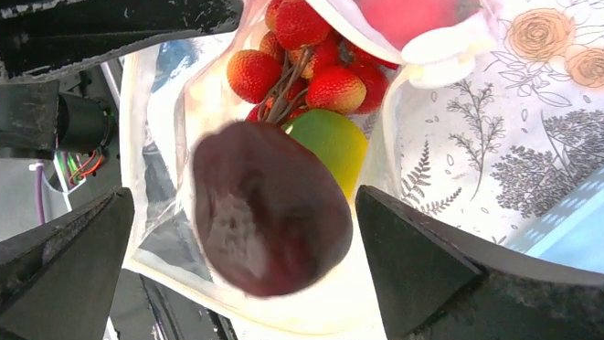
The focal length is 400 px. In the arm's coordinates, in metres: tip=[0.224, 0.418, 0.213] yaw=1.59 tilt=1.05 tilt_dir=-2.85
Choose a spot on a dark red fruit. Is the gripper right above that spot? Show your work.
Dark red fruit: at (271, 214)
Going straight down, the gripper lands at: (276, 193)
Offset right in the picture: about -0.001 m
Offset up in the picture: about -0.009 m
Picture right, in the arm's axes = (cos(yaw), sin(yaw)) = (cos(1.59), sin(1.59)) = (-0.019, 1.000)
Picture up, in the arm's axes = (-sin(yaw), cos(yaw)) = (-1.000, -0.019)
Move = offset right * picture right + offset up * picture up = -0.001 * (-0.019, 1.000) + (-0.009) * (-1.000, -0.019) = (0.009, -0.001) m
New position = tip + move = (0.224, 0.418) + (0.009, -0.001) = (0.233, 0.417) m
Length of the move = sqrt(0.009^2 + (-0.001)^2) = 0.009 m
Lined up (within 0.02 m)? 0.009 < 0.02, so yes
